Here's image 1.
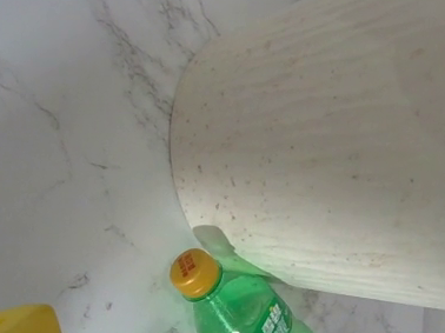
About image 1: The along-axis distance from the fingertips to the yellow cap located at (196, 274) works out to 0.159 m.
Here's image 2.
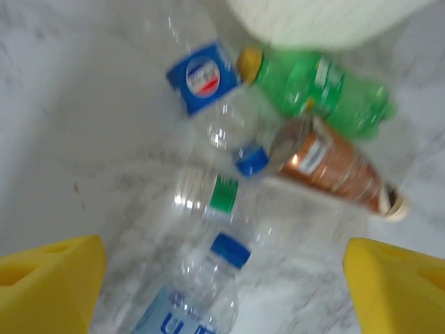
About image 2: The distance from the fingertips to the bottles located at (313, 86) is 0.193 m.
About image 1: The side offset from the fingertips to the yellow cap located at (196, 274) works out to 0.048 m left.
